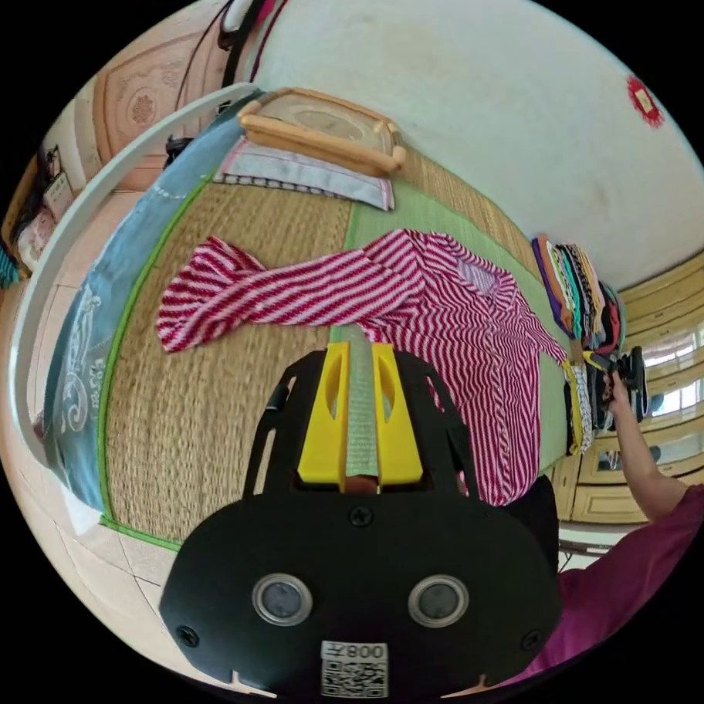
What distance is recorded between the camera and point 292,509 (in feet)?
0.160

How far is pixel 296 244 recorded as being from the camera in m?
0.399

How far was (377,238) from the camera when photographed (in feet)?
1.586

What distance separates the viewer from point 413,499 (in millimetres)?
50

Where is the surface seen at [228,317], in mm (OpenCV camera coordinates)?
(-195, -54, 310)

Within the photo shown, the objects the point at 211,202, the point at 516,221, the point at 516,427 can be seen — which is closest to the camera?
the point at 211,202

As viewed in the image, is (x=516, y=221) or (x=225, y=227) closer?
(x=225, y=227)

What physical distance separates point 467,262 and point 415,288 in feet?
0.995

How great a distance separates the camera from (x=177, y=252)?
0.295 meters

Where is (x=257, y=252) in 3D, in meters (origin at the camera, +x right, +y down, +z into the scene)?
(-0.178, -0.187, 0.362)

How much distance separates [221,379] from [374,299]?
0.996 feet

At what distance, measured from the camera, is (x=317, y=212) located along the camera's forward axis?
436mm

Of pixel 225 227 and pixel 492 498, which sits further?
pixel 492 498

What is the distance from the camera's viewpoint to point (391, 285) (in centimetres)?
43.2

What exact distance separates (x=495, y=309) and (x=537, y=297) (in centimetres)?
60.7

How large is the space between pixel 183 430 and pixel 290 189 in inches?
21.07

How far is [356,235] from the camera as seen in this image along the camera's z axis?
1.508 ft

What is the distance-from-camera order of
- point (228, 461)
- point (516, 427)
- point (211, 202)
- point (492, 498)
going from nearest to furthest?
point (228, 461) → point (211, 202) → point (492, 498) → point (516, 427)

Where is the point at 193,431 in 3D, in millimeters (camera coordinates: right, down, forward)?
(-235, 117, 259)

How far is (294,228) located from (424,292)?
1.069ft

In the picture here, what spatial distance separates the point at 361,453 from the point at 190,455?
277mm

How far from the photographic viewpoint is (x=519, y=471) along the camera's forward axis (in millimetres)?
497

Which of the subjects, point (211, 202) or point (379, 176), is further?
point (379, 176)
